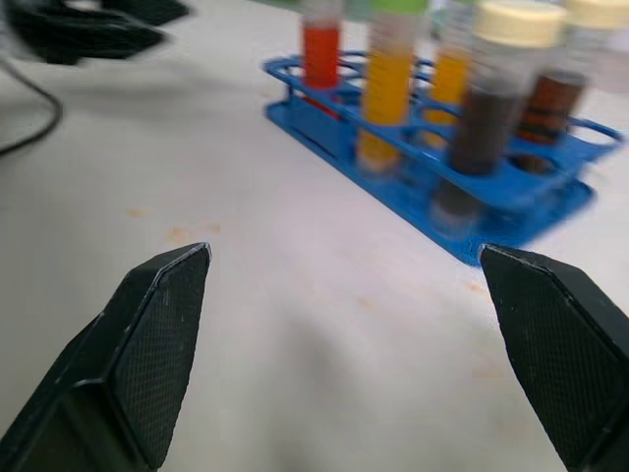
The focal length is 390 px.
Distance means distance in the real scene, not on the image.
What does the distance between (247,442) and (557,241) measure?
20.3 cm

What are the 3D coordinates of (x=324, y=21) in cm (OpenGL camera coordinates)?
(0.9, 14.5, -26.1)

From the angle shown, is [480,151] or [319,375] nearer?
[319,375]

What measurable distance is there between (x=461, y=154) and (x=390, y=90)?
0.063 metres

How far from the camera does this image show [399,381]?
0.497 ft

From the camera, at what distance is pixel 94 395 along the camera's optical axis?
5.4 centimetres

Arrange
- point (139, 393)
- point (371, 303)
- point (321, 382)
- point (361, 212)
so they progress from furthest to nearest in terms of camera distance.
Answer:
point (361, 212), point (371, 303), point (321, 382), point (139, 393)

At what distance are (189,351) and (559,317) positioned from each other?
0.073 meters

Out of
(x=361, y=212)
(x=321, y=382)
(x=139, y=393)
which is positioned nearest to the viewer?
(x=139, y=393)

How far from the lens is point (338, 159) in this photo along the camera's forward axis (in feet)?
0.932

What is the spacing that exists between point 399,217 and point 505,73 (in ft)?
0.336

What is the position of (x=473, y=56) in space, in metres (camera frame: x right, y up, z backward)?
(0.072, 0.080, -0.173)

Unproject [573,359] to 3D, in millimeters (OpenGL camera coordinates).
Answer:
(45, -22, -66)

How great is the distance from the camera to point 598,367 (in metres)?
0.061

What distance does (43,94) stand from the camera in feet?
1.187

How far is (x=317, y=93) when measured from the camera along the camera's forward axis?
27.7 cm

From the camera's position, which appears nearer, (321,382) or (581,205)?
(321,382)

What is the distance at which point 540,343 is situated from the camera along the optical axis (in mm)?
75

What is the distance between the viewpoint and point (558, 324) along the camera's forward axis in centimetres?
7.0

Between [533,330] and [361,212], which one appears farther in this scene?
[361,212]

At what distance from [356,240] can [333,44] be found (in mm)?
145

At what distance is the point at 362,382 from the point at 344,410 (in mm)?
14

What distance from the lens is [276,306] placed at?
0.185 metres
